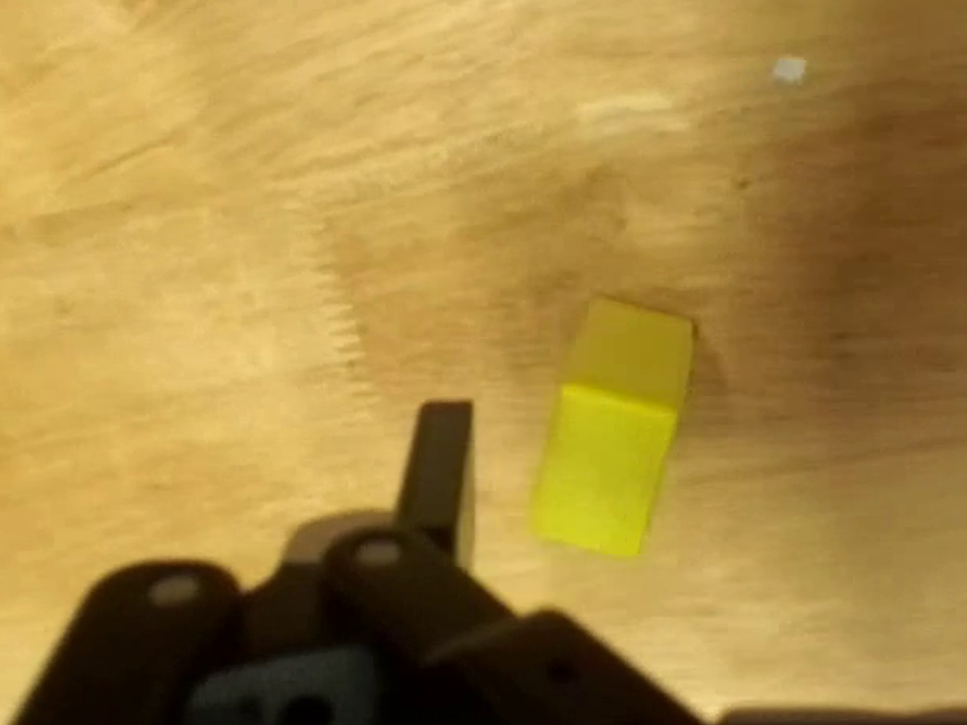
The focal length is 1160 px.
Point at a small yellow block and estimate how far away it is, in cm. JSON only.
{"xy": [616, 432], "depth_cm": 17.8}
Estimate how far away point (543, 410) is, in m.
0.215
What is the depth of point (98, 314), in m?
0.223
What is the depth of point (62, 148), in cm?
21.0
